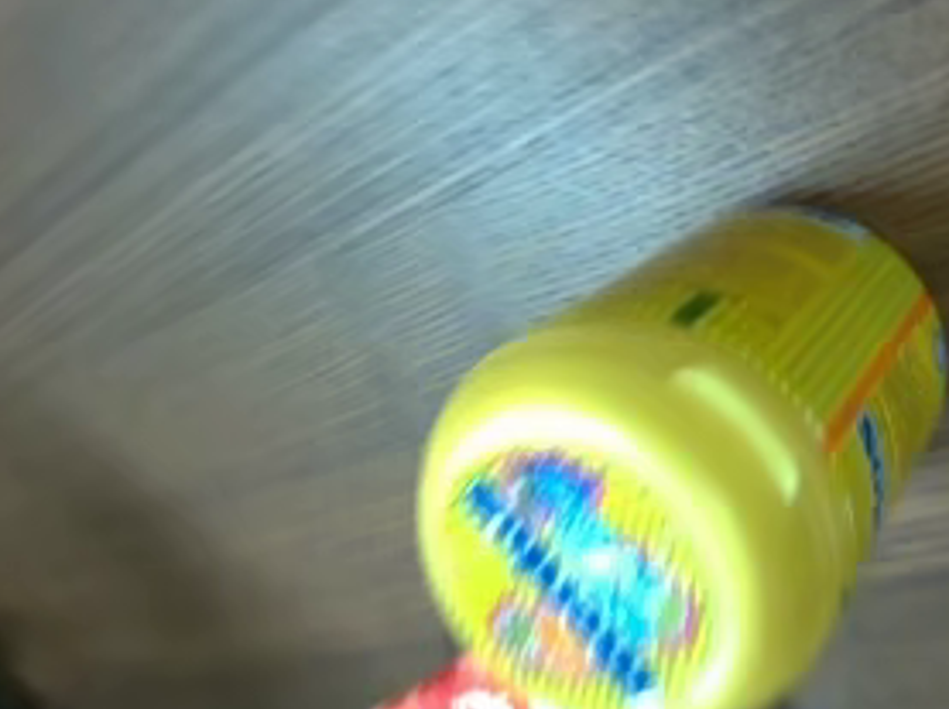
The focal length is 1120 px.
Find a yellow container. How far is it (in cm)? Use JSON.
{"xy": [676, 443], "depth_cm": 12.7}
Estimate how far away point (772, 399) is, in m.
0.132
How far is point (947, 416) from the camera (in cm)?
20.4
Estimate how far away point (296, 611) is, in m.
0.314
